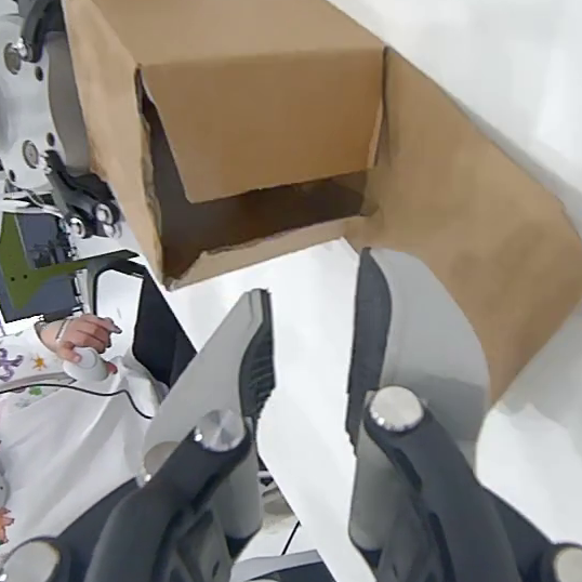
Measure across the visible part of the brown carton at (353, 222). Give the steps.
Actual size ≈ 18.7 cm
Edge pixels: (65, 3), (529, 357)
Size in pixels = √((529 - 65)² + (357 - 3)²) = 584 px
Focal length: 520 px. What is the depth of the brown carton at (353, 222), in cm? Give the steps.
Depth = focal length · actual size / size in pixels = 520 · 18.7 / 584 = 16.7 cm
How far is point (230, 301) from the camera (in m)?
0.389
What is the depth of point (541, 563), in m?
0.067
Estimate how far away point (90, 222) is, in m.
0.231
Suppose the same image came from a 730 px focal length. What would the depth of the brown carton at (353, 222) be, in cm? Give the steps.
Depth = focal length · actual size / size in pixels = 730 · 18.7 / 584 = 23.4 cm
